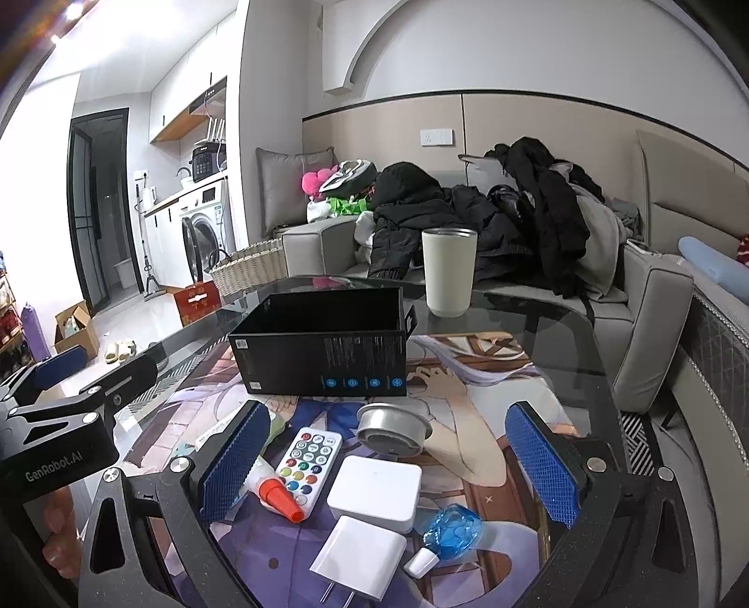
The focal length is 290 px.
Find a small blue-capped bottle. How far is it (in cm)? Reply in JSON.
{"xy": [453, 531], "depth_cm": 13.9}
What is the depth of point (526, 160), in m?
0.772
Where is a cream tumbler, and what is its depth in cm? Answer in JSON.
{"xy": [448, 248], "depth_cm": 38.7}
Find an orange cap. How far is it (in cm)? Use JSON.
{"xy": [271, 490], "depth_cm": 15.1}
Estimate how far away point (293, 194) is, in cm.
138.3
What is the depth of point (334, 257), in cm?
98.6
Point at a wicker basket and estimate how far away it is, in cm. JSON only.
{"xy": [258, 264], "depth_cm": 111.5}
